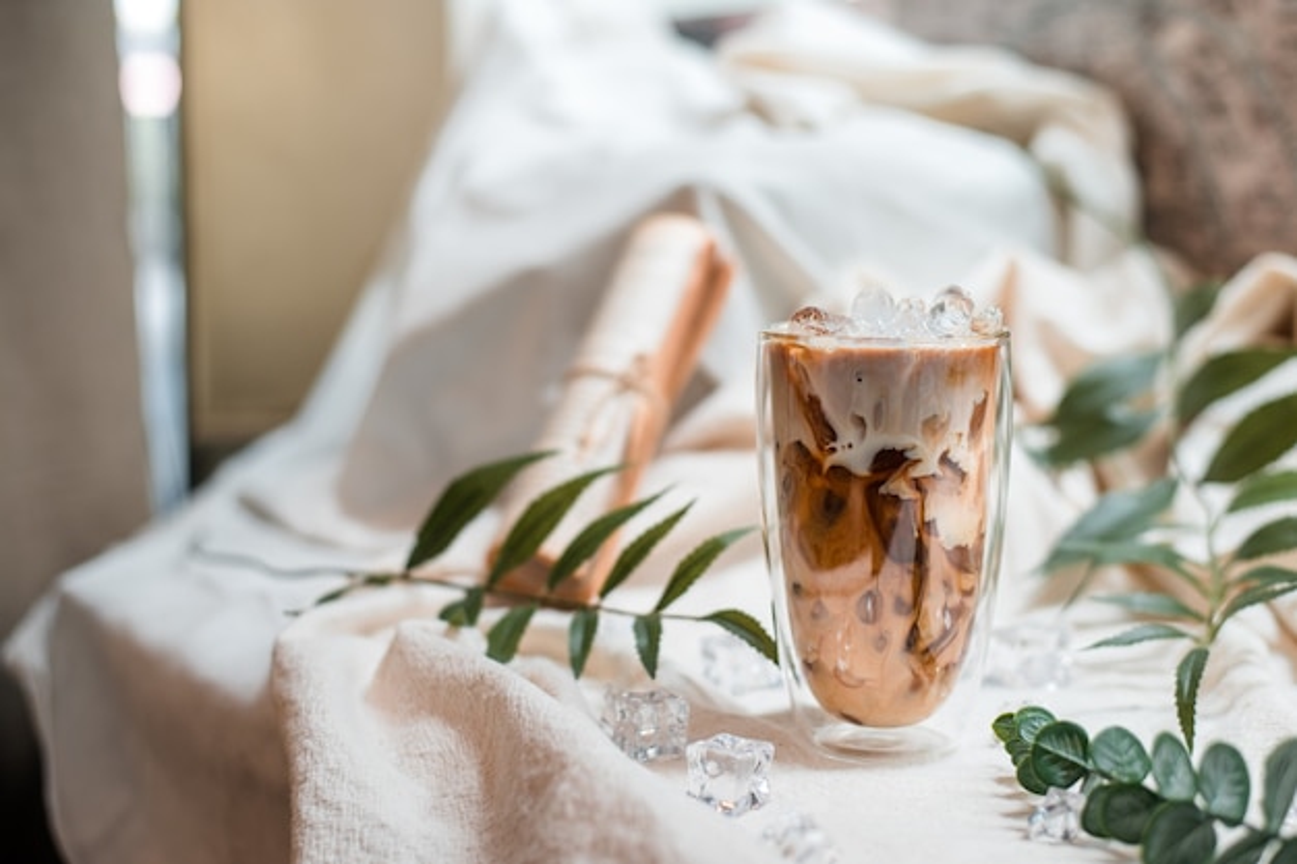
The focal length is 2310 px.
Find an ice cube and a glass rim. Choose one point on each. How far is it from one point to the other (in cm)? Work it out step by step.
Ice cube: at (645, 722), depth ≈ 76.0 cm
Glass rim: at (885, 338), depth ≈ 73.8 cm
Gap across the image ≈ 14.7 cm
Depth gap = 76.0 - 73.8 = 2.2 cm
Total distance = √(gap across the image² + depth gap²) = √(14.7² + 2.2²) = 14.9 cm
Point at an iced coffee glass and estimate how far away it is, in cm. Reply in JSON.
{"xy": [883, 512], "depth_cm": 74.9}
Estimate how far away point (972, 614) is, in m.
0.774
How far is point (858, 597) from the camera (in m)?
0.758
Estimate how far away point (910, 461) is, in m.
0.745
